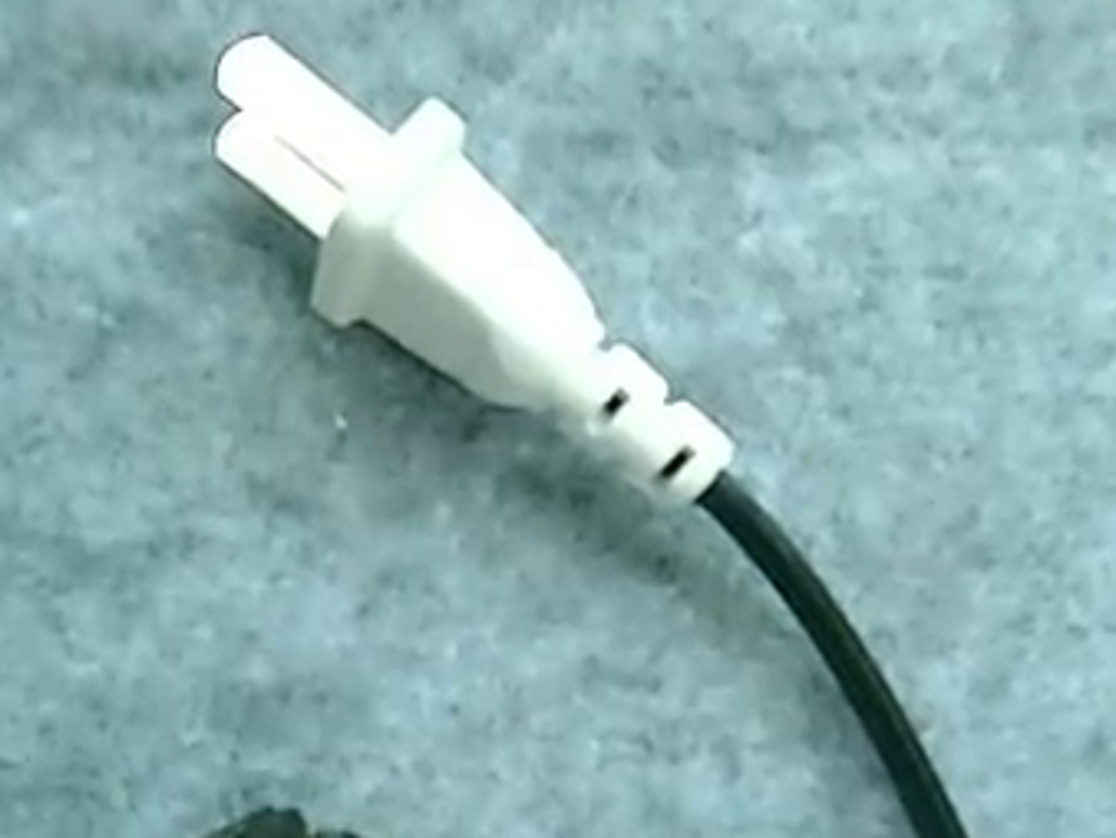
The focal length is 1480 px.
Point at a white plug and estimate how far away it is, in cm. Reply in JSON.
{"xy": [434, 262], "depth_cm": 12.1}
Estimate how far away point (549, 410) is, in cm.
12.9
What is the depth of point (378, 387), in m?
0.138
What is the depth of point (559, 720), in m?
0.134
